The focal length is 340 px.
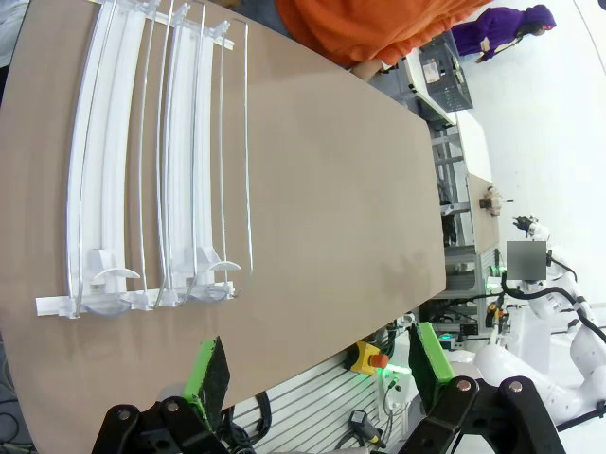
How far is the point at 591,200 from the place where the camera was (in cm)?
344.5

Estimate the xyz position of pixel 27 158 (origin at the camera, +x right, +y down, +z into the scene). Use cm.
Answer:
(-27.7, -8.5, 24.8)

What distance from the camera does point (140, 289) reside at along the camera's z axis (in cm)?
34.4

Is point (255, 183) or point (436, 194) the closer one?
point (255, 183)

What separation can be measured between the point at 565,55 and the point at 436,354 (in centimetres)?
544.2

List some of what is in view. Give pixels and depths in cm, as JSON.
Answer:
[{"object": "dispenser", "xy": [156, 169], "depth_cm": 36.5}]

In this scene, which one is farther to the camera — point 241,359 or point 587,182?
point 587,182

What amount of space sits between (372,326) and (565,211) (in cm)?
452.1

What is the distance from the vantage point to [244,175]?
474 millimetres

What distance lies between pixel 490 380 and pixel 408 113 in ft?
2.683

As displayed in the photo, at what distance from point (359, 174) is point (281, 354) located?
41.5cm

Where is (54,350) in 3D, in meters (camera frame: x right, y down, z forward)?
(-0.251, 0.104, 0.260)

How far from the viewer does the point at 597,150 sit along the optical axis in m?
3.279

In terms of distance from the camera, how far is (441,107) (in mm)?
1410

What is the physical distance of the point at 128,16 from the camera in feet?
1.055

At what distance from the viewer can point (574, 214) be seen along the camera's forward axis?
3.627 metres

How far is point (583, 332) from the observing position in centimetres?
76.6

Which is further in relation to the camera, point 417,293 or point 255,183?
point 417,293
